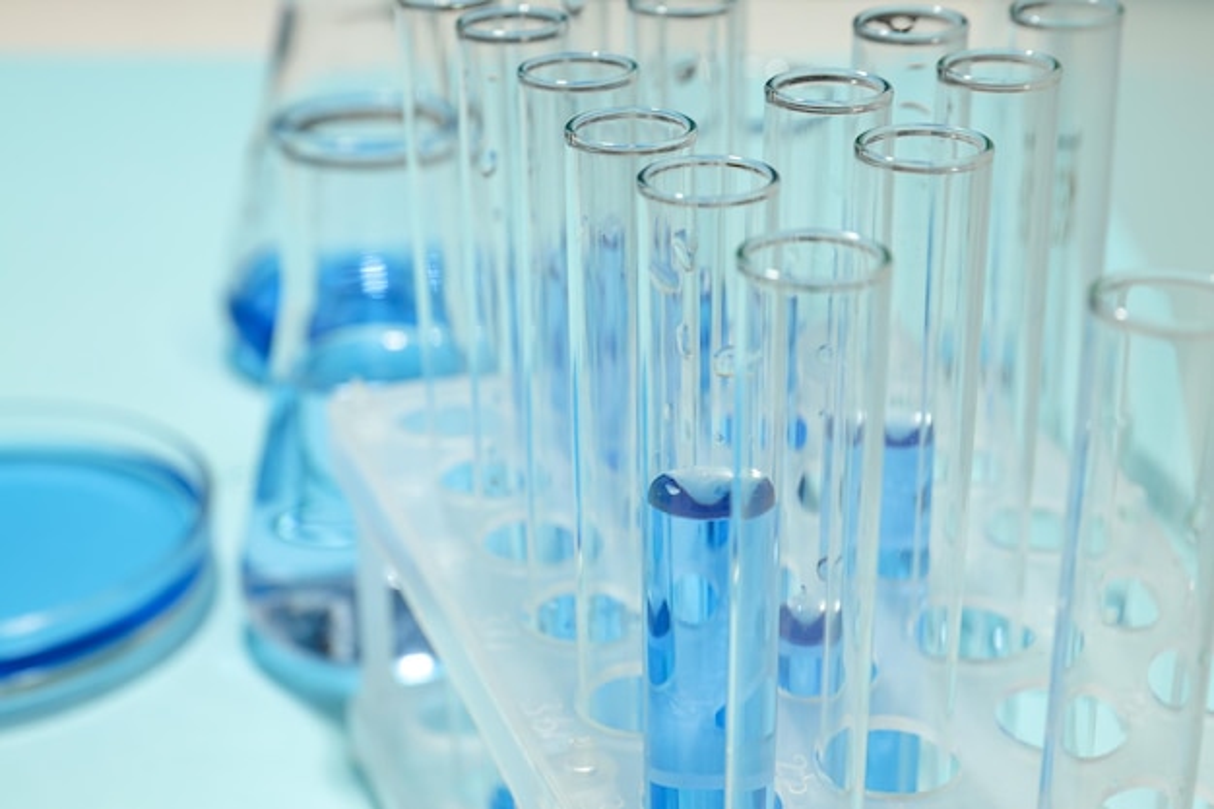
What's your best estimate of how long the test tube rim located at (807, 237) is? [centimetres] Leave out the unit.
1.6
